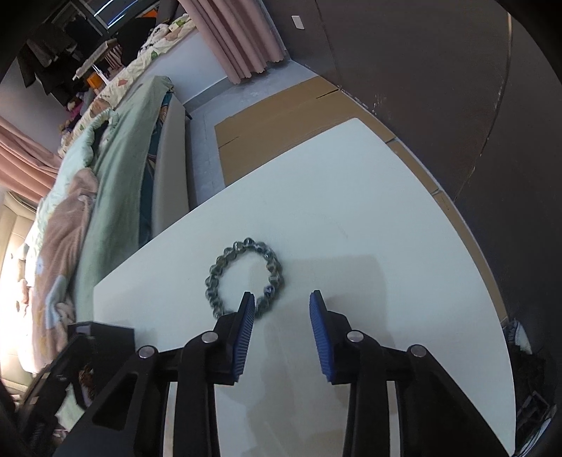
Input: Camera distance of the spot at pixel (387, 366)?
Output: Somewhere near 0.064 meters.
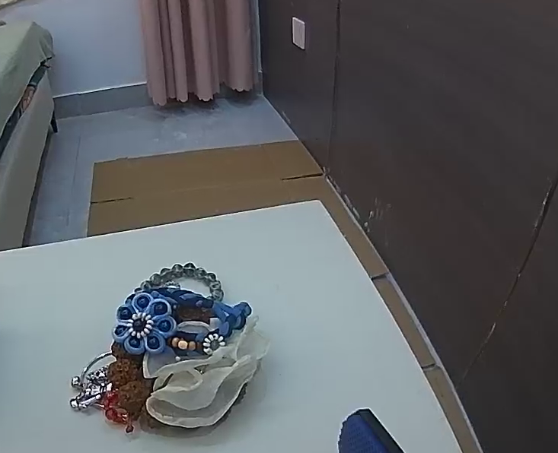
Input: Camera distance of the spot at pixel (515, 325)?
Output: Somewhere near 0.665 meters.
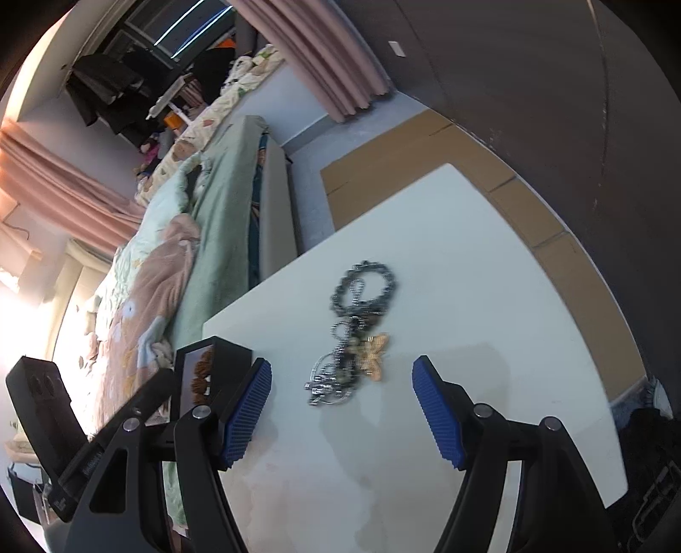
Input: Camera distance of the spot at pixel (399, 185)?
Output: Somewhere near 0.936 meters.
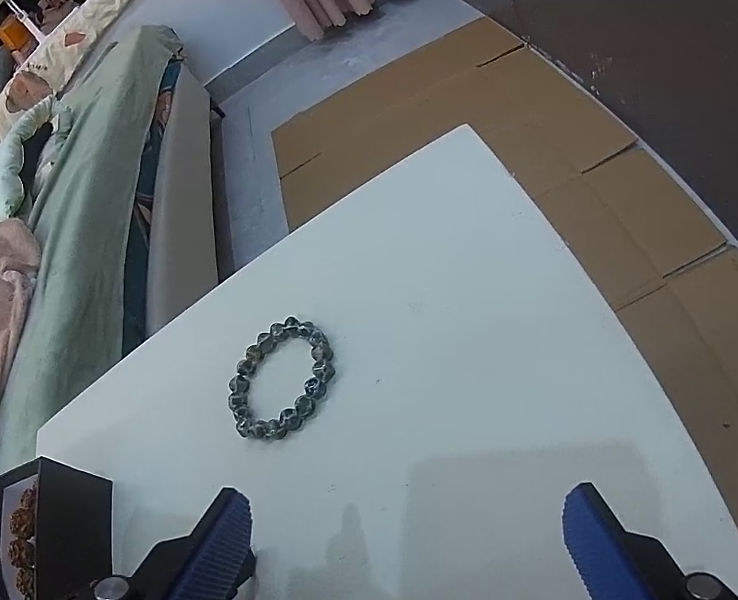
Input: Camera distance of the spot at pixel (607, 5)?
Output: Somewhere near 0.596 meters.
